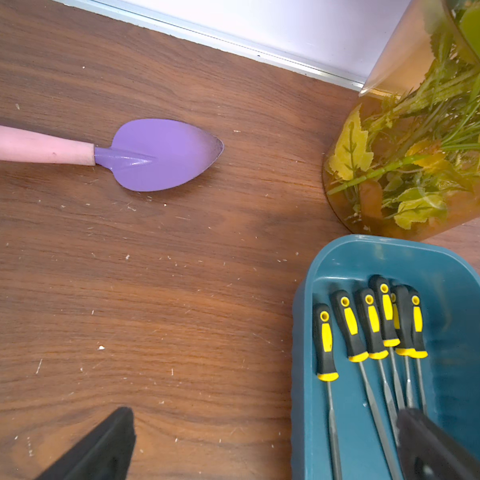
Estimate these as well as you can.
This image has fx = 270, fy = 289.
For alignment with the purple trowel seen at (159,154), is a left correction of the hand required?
Yes.
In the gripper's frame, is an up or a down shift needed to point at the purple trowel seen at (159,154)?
Up.
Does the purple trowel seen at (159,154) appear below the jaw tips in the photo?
No.
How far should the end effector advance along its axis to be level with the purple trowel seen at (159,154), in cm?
Approx. 21.3 centimeters.
